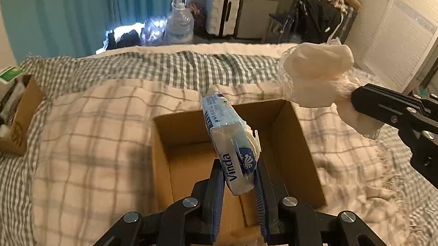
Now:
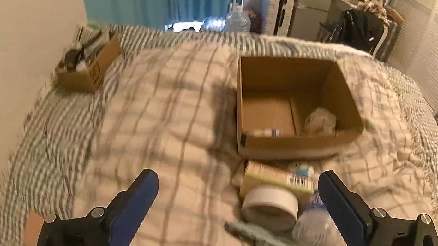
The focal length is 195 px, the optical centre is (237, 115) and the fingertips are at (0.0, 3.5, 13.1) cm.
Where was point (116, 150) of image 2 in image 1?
out of view
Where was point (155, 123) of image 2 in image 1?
[77, 220]
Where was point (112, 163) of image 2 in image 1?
out of view
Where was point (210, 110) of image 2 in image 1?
[129, 195]
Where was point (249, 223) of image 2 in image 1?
out of view
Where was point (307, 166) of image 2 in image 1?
out of view
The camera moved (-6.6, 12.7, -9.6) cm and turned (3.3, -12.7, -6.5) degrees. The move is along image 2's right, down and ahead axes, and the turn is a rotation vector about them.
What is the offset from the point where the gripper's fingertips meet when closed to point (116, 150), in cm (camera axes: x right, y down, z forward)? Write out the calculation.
Same point in image 1: out of view, so can't triangulate
Depth ~ 26.6 cm
Right of the camera ~ -19.6 cm
Down from the camera ~ 5.6 cm
From the fingertips = (right, down, depth) - fingertips = (-19.6, 5.6, 26.6) - (0.0, 3.5, 13.1) = (-19.6, 2.1, 13.5) cm
Would the fingertips close on that exact spot? no
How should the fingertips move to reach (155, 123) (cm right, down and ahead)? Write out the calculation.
Same point in image 1: (77, 220)
Lens distortion: too large to triangulate
Depth ~ 30.9 cm
Right of the camera ~ -14.0 cm
Down from the camera ~ 1.3 cm
From the fingertips = (right, down, depth) - fingertips = (-14.0, 1.3, 30.9) - (0.0, 3.5, 13.1) = (-14.0, -2.2, 17.8) cm
Would the fingertips close on that exact spot? no
